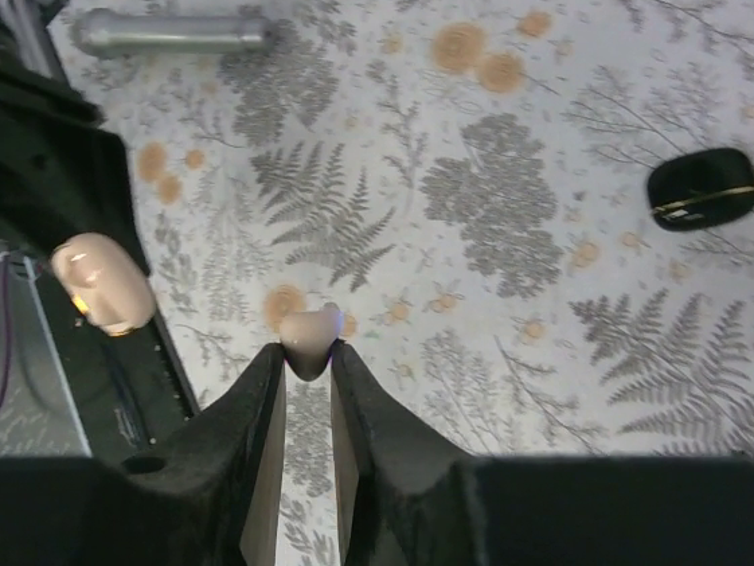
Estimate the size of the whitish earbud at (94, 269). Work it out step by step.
Real size: about 5.2 cm
Opposite edges: (71, 238), (138, 327)
Size in the image = sqrt((138 - 71)^2 + (327 - 238)^2) = 111 px
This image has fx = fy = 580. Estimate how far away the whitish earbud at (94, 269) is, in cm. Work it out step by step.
Depth = focal length * real size / size in the image = 580 * 5.2 / 111 = 27.2 cm
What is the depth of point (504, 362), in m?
0.39
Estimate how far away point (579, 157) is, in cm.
37.7
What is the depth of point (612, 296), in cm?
35.9
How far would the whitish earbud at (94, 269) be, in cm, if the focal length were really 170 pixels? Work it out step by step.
Depth = focal length * real size / size in the image = 170 * 5.2 / 111 = 8.0 cm
